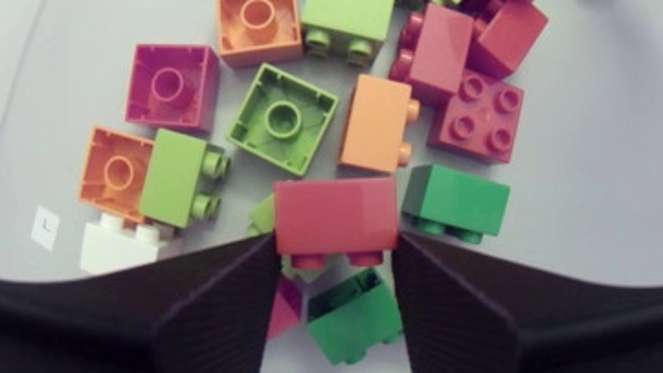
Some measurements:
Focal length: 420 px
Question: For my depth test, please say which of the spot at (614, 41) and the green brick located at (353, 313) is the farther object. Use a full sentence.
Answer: Seen from the camera, of the spot at (614, 41) and the green brick located at (353, 313) the further one is the spot at (614, 41).

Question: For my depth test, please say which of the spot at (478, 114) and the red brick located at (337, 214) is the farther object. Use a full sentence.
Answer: Seen from the camera, of the spot at (478, 114) and the red brick located at (337, 214) the further one is the spot at (478, 114).

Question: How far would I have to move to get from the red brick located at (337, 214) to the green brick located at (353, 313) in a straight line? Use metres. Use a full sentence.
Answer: The red brick located at (337, 214) and the green brick located at (353, 313) are 0.053 metres apart.

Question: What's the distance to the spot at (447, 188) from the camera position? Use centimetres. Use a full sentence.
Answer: The spot at (447, 188) appears at a camera distance of 14.1 centimetres.

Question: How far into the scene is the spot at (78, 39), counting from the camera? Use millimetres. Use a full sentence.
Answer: The distance between the lens and the spot at (78, 39) is 165 millimetres.

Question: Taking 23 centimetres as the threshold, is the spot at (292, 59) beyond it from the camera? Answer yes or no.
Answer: no

